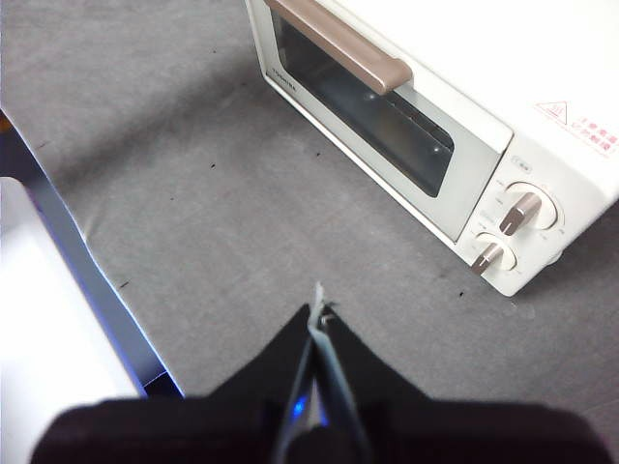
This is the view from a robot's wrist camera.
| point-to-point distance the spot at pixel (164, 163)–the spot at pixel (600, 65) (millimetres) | 414 |
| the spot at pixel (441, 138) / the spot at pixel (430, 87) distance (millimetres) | 43 |
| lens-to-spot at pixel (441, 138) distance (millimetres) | 317 |
